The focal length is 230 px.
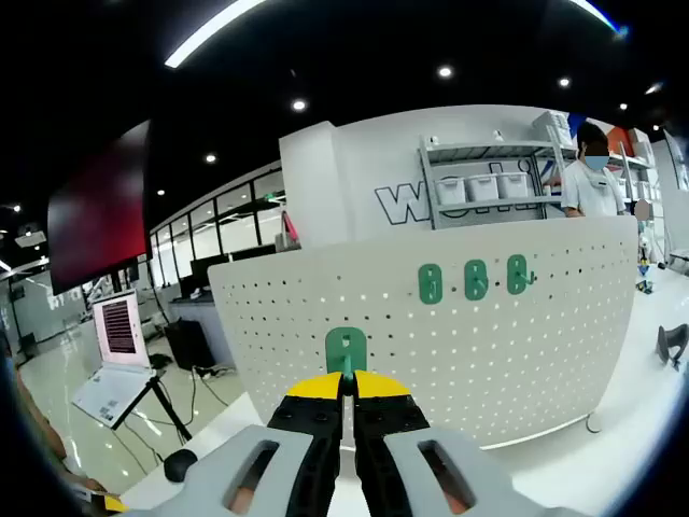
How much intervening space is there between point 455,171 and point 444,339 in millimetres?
2571

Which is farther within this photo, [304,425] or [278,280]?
[278,280]

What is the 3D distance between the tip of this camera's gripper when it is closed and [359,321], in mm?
141

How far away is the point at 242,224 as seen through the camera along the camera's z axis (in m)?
3.799

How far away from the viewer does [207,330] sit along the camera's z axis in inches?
77.66

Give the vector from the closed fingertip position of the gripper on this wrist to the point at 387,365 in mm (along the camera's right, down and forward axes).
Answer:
(38, 72, 141)

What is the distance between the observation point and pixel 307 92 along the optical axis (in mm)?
2116

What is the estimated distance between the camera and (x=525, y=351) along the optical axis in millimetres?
208

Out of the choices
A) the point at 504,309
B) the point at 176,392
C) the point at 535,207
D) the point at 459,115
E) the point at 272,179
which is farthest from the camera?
the point at 272,179

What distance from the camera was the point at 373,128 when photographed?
8.055 ft

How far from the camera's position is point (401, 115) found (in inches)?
91.32

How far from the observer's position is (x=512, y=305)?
0.680 feet

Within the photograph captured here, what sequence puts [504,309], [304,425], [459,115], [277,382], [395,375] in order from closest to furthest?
[304,425] → [504,309] → [395,375] → [277,382] → [459,115]

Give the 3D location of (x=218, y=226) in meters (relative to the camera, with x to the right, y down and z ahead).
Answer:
(-2.624, -0.798, 4.013)

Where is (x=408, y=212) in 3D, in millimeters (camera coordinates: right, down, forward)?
(693, -615, 2505)

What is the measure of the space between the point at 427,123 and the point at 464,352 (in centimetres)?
284.2

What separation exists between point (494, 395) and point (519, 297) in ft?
0.481

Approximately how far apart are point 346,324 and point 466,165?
2650mm

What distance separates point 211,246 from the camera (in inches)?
163.83

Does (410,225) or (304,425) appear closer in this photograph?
(304,425)

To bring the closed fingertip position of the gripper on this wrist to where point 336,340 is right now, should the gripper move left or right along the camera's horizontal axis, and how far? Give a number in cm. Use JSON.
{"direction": "left", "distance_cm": 1.8}

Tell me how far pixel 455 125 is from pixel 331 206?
6.070 ft

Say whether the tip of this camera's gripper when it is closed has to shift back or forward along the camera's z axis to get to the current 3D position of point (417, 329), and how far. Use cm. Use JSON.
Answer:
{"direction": "forward", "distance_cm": 12.0}

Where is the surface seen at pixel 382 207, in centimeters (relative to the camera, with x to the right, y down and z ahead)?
(40.5, -69.0, 258.8)

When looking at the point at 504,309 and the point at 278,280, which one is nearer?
the point at 504,309

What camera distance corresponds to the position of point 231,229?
3912mm

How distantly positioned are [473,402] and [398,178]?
101.24 inches
